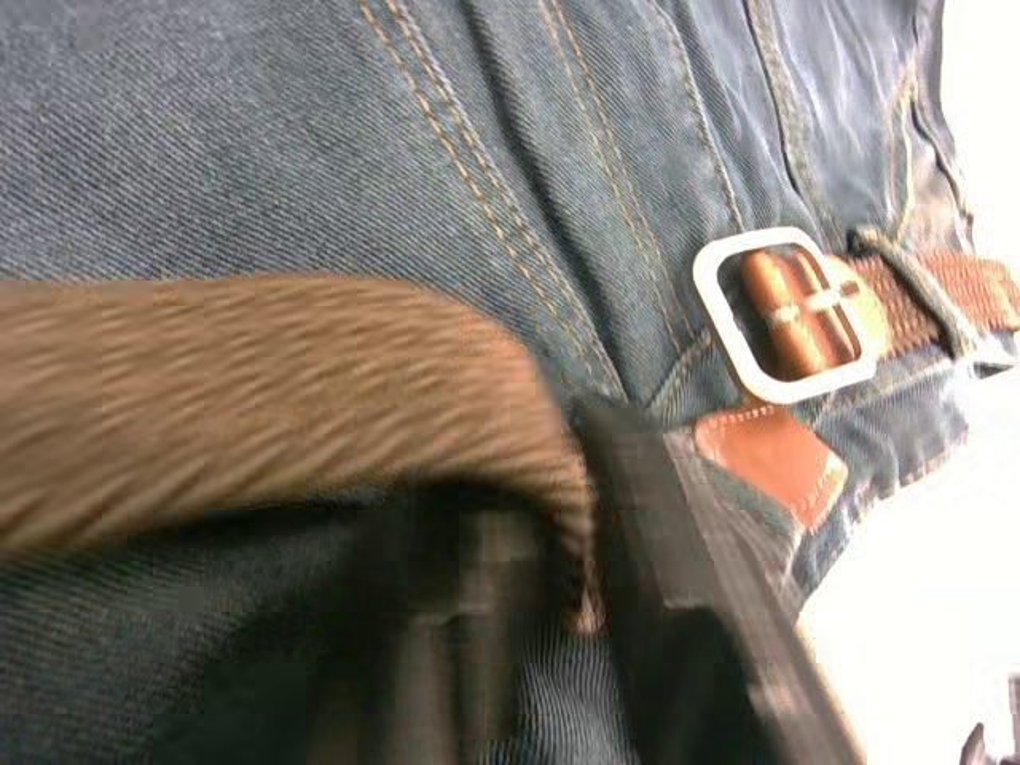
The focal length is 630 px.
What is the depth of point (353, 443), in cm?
6.4
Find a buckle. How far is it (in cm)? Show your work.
Location: (759, 383)
Endpoints: (740, 234), (820, 394)
Span in pixels = sqrt((820 - 740)^2 + (394 - 234)^2) = 179 px
True span: about 4.3 cm
Distance = focal length * true span / span in pixels = 630 * 4.3 / 179 = 15.1 cm
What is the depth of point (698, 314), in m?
0.148
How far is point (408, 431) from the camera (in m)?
0.065
